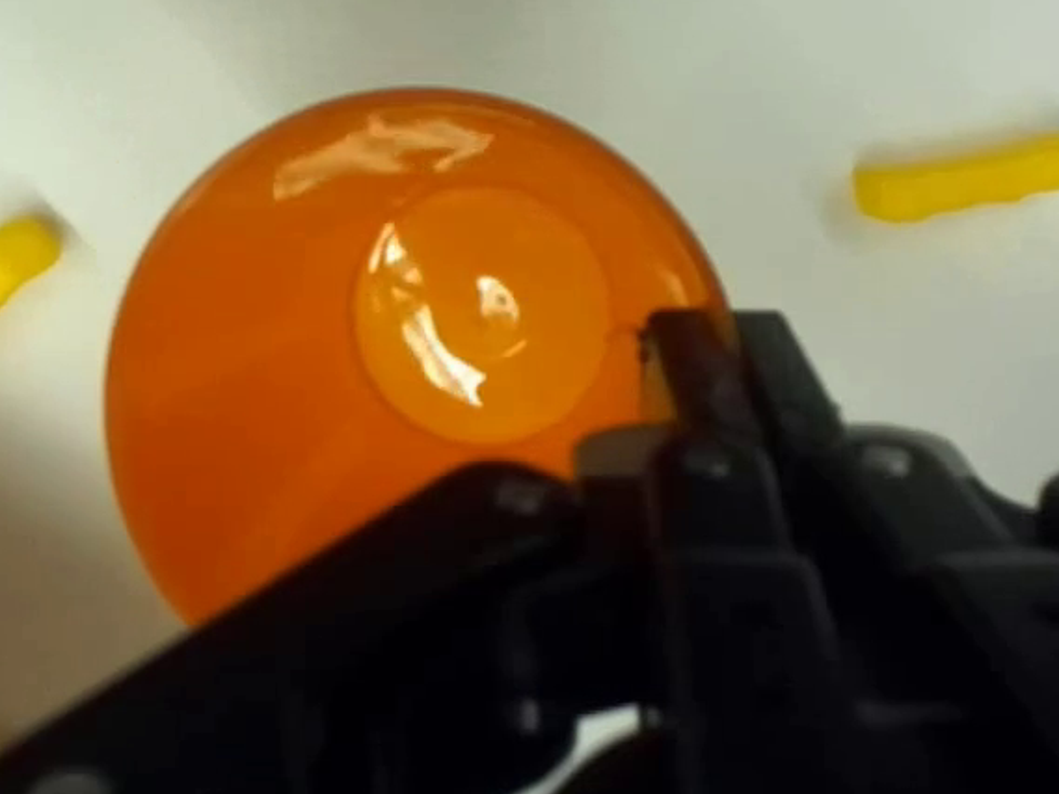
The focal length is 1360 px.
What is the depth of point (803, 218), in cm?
29.7
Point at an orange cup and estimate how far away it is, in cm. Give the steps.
Pixel: (401, 281)
Endpoints: (106, 423), (665, 200)
Apparent size = √((665 - 106)² + (423 - 200)²) = 602 px
Physical size ≈ 8.0 cm
Distance from the camera = focal length · physical size / apparent size = 1360 · 8.0 / 602 = 18.1 cm
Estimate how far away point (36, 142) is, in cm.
26.4
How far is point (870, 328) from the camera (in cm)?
30.5
